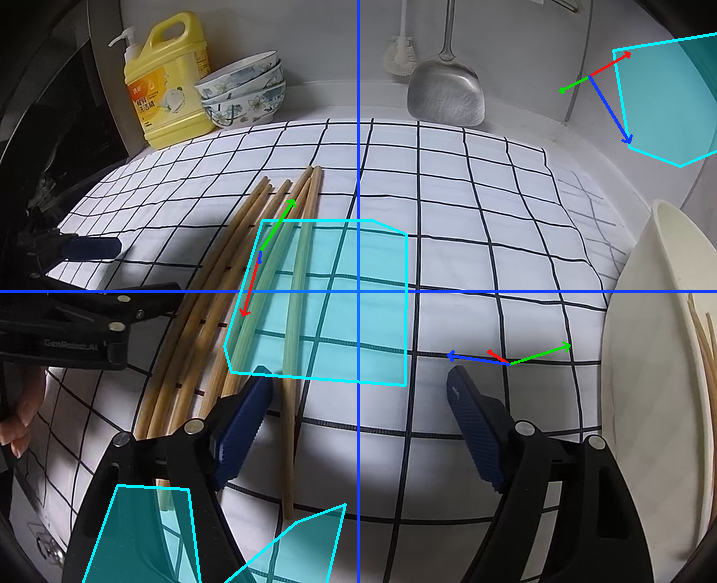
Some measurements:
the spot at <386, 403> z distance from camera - 113 millimetres
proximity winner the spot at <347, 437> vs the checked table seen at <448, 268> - The spot at <347, 437>
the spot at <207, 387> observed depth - 112 millimetres
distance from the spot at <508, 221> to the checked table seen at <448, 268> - 74 millimetres
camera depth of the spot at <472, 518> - 82 millimetres
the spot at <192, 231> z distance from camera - 178 millimetres
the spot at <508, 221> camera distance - 173 millimetres
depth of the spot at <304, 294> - 143 millimetres
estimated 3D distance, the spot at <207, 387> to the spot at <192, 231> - 129 millimetres
